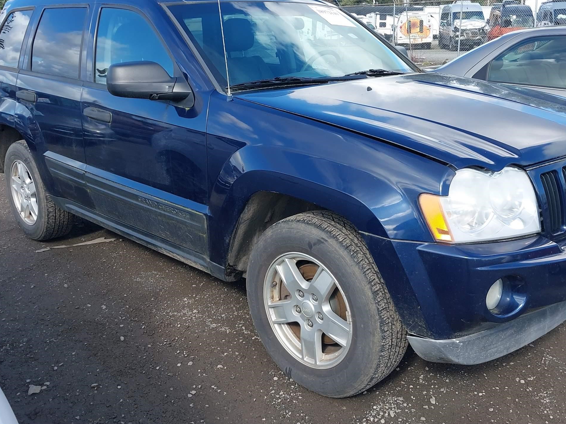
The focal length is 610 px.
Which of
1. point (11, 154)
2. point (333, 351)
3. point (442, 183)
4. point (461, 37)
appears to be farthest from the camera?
point (461, 37)

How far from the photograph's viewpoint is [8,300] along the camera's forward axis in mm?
3836

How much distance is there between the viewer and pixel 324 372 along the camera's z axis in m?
2.66

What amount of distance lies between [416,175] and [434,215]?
166 millimetres

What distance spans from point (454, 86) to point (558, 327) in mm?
1437

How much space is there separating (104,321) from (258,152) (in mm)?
1514

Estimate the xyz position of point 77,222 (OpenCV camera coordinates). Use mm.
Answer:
(-1617, 82, 4832)

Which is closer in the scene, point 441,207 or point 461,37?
point 441,207

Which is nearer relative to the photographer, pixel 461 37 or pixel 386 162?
pixel 386 162

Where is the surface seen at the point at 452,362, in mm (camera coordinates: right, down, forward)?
(667, 594, 2390)

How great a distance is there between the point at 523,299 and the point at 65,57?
126 inches

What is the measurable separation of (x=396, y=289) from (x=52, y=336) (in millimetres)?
2021

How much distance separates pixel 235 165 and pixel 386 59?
1593mm

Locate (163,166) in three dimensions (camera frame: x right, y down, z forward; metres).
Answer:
(-0.64, -0.24, 3.24)

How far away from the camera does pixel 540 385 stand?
2.77 m

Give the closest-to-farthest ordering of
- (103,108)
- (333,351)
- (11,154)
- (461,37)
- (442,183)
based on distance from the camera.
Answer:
(442,183)
(333,351)
(103,108)
(11,154)
(461,37)

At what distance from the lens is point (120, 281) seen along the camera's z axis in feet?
13.3

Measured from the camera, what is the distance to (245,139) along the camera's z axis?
277 cm

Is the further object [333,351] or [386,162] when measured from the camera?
[333,351]

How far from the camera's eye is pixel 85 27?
3858 millimetres

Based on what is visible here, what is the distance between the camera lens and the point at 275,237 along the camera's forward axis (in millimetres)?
2683

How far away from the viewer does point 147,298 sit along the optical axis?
379 cm

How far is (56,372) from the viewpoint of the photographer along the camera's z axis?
3.01 meters
